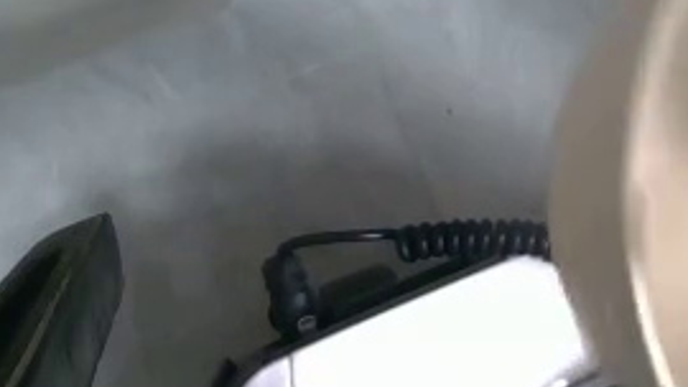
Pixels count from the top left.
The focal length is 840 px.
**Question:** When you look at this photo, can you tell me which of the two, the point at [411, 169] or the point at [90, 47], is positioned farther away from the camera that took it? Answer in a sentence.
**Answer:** That would be the point at [411, 169].

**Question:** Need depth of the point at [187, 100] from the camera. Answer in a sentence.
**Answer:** The point at [187, 100] sits about 665 millimeters away.

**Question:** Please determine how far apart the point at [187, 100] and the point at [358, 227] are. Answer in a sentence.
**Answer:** They're about 170 millimeters apart.

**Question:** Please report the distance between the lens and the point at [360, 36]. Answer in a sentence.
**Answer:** The camera is 705 millimeters from the point at [360, 36].

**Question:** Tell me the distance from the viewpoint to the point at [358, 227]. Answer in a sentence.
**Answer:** That's 696 millimeters.

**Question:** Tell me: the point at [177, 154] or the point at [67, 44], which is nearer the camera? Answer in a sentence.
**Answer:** That would be the point at [67, 44].

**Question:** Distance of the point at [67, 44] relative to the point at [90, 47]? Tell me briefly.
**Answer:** Estimated: 27 millimeters.

